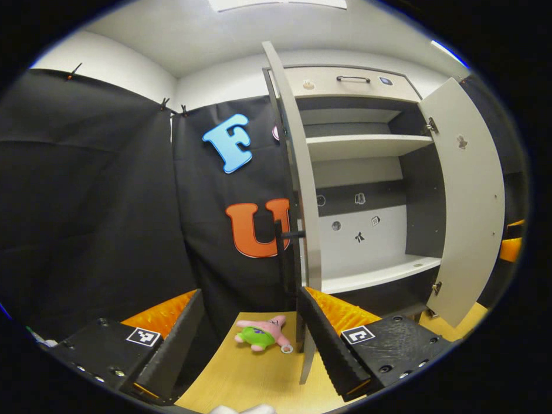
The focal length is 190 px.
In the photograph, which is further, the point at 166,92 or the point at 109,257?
the point at 166,92

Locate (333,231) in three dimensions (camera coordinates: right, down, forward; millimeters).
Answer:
(216, 104, 673)

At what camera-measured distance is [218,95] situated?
3.898 ft

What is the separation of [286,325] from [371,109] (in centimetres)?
95.0

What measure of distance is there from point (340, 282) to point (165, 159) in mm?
954

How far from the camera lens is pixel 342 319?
0.087 metres

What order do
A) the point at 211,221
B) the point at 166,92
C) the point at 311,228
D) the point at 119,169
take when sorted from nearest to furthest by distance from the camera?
the point at 311,228 → the point at 119,169 → the point at 211,221 → the point at 166,92

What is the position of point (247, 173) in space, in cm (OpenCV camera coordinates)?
(-13.0, -17.7, 85.9)

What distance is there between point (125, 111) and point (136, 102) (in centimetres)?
10.1

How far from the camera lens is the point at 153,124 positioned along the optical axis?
0.713 m

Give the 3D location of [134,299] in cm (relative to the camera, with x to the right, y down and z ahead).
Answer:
(-55.2, 42.8, 50.2)

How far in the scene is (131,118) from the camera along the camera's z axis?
22.97 inches

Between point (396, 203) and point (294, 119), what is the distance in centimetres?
65.6

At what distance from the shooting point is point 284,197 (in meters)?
0.856

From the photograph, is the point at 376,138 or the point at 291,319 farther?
the point at 291,319

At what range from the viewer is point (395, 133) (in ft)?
1.914

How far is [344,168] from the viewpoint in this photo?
2.156 feet

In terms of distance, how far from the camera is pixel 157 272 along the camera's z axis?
65.0 centimetres

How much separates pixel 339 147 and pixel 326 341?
0.476m

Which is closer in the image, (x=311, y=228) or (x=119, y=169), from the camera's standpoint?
(x=311, y=228)

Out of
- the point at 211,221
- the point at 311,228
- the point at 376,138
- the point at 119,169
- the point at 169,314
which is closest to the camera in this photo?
the point at 169,314

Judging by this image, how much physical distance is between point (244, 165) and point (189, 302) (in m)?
0.811

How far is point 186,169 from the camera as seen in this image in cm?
84.9
